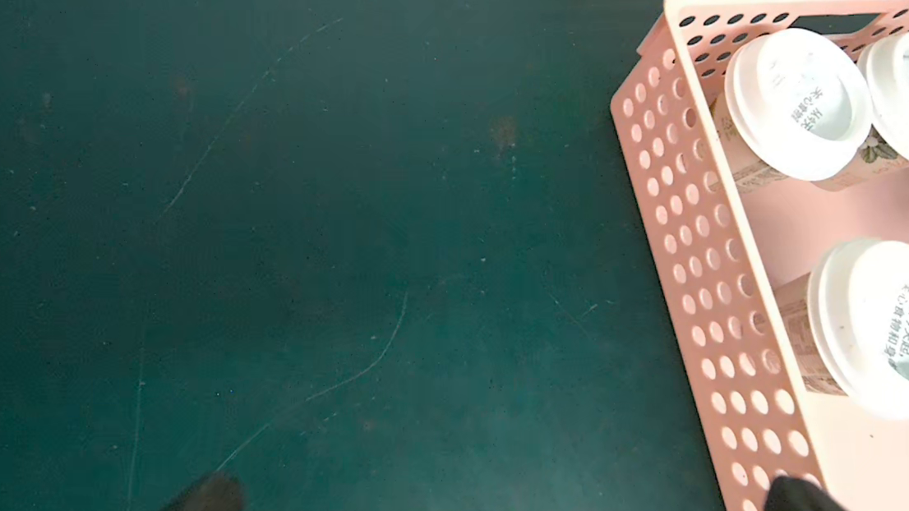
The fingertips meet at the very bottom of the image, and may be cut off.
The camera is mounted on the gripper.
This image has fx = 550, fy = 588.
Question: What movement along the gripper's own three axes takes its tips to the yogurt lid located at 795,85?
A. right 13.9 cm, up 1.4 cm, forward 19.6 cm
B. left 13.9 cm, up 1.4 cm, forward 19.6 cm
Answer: A

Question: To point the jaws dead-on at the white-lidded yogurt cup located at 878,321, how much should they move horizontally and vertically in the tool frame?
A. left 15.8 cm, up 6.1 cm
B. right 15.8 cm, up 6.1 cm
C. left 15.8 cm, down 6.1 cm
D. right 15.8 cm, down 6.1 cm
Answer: D

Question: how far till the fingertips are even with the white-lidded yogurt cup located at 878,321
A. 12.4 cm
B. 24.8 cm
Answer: A

